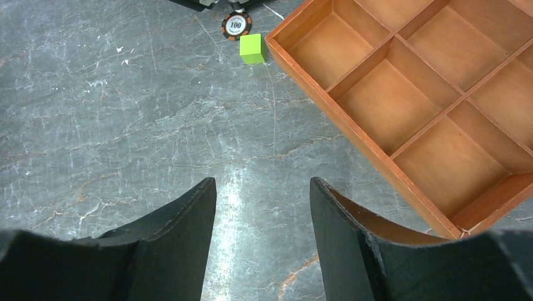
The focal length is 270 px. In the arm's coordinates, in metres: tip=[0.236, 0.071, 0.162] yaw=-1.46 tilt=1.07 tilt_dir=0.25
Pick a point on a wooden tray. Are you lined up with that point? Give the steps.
Wooden tray: pixel (412, 68)
Where the gripper would land, going straight down: (298, 188)
Gap right in the image ≈ 0.118 m
Gap up in the image ≈ 0.115 m
Image right, in the arm's axes = (cos(yaw), sin(yaw)) = (cos(-1.46), sin(-1.46)) = (0.111, -0.994)
Image up, in the arm's axes = (-sin(yaw), cos(yaw)) = (0.994, 0.111)
Move = gap right · image right + gap up · image up = 0.118 · (0.111, -0.994) + 0.115 · (0.994, 0.111) = (0.127, -0.105) m
Goal = tip + move = (0.236, 0.071) + (0.127, -0.105) = (0.363, -0.034) m
Distance to move = √(0.127² + (-0.105)²) = 0.165 m
Lined up (within 0.02 m)? 0.165 ≥ 0.02, so no
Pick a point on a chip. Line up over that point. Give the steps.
Chip: pixel (237, 20)
Where the gripper would land, going straight down: (298, 188)
Gap right in the image ≈ -0.070 m
Gap up in the image ≈ 0.212 m
Image right, in the arm's axes = (cos(yaw), sin(yaw)) = (cos(-1.46), sin(-1.46)) = (0.111, -0.994)
Image up, in the arm's axes = (-sin(yaw), cos(yaw)) = (0.994, 0.111)
Move = gap right · image right + gap up · image up = -0.070 · (0.111, -0.994) + 0.212 · (0.994, 0.111) = (0.203, 0.093) m
Goal = tip + move = (0.236, 0.071) + (0.203, 0.093) = (0.439, 0.164) m
Distance to move = √(0.203² + 0.093²) = 0.223 m
Lined up already (within 0.02 m)? 0.223 ≥ 0.02, so no
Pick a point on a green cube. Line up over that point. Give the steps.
Green cube: pixel (252, 51)
Where the gripper would land, going straight down: (298, 188)
Gap right in the image ≈ -0.044 m
Gap up in the image ≈ 0.154 m
Image right, in the arm's axes = (cos(yaw), sin(yaw)) = (cos(-1.46), sin(-1.46)) = (0.111, -0.994)
Image up, in the arm's axes = (-sin(yaw), cos(yaw)) = (0.994, 0.111)
Move = gap right · image right + gap up · image up = -0.044 · (0.111, -0.994) + 0.154 · (0.994, 0.111) = (0.148, 0.061) m
Goal = tip + move = (0.236, 0.071) + (0.148, 0.061) = (0.384, 0.132) m
Distance to move = √(0.148² + 0.061²) = 0.160 m
Lined up already (within 0.02 m)? 0.160 ≥ 0.02, so no
